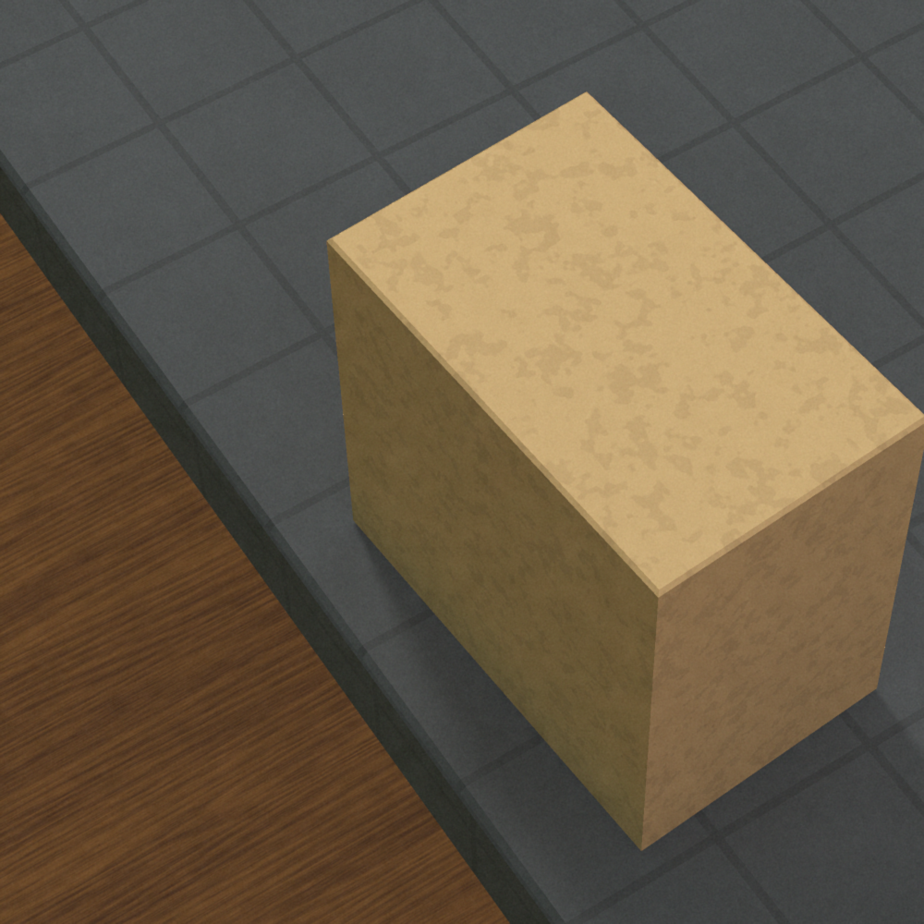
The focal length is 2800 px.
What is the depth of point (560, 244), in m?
0.525
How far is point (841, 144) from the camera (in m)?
0.664
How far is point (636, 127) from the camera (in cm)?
66.9
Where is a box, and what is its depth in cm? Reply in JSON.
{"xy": [621, 462], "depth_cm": 49.6}
